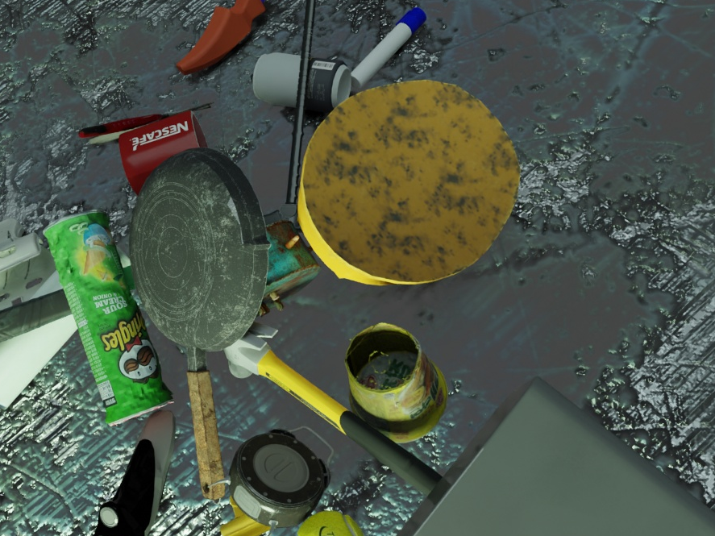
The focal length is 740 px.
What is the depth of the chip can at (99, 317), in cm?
78.4
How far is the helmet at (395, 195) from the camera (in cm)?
78.5
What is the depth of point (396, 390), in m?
0.658
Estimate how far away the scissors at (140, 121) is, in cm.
97.4
